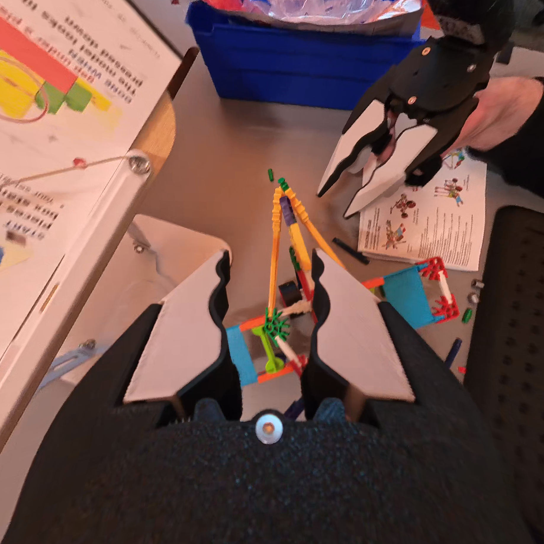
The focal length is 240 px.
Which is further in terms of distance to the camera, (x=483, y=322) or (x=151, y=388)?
(x=483, y=322)

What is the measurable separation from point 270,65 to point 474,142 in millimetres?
267

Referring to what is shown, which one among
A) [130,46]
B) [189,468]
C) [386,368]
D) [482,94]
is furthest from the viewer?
[482,94]

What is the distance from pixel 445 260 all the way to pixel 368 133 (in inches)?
7.22

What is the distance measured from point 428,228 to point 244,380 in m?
0.288

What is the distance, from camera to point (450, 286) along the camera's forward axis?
0.982 feet

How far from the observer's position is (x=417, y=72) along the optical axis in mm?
215

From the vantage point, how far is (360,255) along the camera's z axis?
1.009ft

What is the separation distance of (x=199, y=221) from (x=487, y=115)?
33.8 cm

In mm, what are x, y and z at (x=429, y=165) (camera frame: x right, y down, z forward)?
(151, -102, 227)

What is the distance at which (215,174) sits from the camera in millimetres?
351

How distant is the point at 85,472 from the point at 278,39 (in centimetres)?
39.4

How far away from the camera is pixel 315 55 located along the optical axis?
0.966ft

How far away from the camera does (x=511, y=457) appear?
0.237 m

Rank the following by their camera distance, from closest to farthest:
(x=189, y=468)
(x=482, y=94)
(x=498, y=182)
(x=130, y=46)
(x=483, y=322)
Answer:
1. (x=189, y=468)
2. (x=130, y=46)
3. (x=482, y=94)
4. (x=483, y=322)
5. (x=498, y=182)

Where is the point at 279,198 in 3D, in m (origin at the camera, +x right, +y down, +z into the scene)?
(0.007, -0.060, 0.196)

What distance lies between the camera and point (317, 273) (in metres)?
0.123

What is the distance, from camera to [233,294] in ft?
1.013

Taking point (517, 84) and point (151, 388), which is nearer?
point (151, 388)

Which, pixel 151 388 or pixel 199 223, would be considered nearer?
pixel 151 388

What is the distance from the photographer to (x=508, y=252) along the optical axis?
0.947 feet

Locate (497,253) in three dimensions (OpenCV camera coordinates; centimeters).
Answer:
(28.1, -2.2, 29.4)

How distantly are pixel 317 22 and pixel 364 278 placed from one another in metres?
0.279
